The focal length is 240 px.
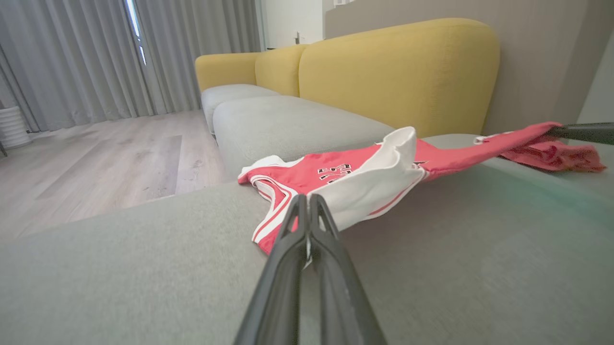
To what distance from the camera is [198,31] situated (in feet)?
9.472

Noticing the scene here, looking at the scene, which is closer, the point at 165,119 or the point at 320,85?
the point at 320,85

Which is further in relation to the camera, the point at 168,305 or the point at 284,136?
the point at 284,136

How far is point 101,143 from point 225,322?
2574 millimetres

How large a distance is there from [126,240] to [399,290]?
312mm

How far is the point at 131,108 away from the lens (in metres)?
2.902

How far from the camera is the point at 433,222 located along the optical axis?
0.908 ft

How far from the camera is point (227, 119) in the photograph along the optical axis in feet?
3.438

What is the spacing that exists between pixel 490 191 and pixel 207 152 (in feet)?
5.455

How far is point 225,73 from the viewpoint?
2442mm

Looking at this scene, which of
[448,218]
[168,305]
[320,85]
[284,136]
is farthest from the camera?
[320,85]

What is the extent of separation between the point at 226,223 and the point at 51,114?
377.0 centimetres

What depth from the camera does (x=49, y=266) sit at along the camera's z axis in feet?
0.821

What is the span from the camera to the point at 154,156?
1.631 m

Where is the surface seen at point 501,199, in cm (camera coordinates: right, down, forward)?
(27.1, 2.3, 31.8)

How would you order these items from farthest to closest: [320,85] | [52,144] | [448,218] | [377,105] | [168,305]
[52,144], [320,85], [377,105], [448,218], [168,305]

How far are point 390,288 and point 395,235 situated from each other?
0.069 m

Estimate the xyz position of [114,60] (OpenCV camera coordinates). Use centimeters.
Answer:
(-224.9, -143.6, 264.9)

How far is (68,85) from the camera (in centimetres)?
255.7

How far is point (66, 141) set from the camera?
2.118 metres

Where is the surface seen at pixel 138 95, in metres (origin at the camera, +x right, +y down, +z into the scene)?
(-2.114, -1.098, 2.884)

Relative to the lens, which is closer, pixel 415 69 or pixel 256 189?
pixel 256 189

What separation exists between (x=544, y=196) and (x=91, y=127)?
3.635 meters
